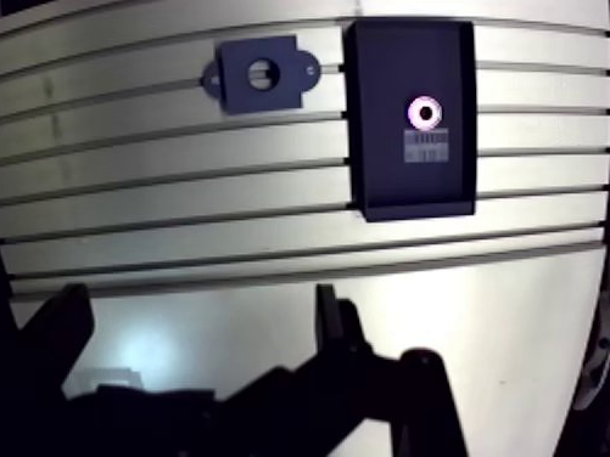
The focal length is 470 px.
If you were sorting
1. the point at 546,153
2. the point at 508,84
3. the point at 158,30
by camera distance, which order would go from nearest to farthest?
the point at 158,30
the point at 508,84
the point at 546,153

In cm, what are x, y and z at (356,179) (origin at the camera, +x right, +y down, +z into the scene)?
(5.5, -5.3, 49.8)

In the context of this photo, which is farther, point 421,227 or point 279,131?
point 421,227

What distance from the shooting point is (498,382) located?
1.935ft

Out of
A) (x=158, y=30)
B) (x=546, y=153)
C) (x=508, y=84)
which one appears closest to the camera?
(x=158, y=30)

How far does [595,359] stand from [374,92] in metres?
0.511

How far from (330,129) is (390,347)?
27.4cm

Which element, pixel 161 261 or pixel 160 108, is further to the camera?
pixel 161 261

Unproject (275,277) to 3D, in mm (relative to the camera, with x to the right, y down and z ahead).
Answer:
(-33, 56, 532)

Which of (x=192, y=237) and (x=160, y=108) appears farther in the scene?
(x=192, y=237)

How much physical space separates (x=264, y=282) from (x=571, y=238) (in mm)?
399

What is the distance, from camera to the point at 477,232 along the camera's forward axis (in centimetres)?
53.0

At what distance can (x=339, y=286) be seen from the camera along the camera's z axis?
530 mm

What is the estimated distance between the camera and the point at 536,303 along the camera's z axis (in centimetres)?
55.3

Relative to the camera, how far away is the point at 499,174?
1.667 feet

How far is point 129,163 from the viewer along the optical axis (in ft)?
1.584

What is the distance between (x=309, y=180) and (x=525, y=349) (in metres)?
0.376

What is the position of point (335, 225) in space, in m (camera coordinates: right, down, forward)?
(0.034, -0.003, 0.518)

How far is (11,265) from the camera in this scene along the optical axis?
0.513 metres

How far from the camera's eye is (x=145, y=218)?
50.4cm

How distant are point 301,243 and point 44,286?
0.332 metres

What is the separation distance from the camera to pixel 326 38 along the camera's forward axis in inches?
17.82

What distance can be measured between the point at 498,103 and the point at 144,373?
21.33 inches
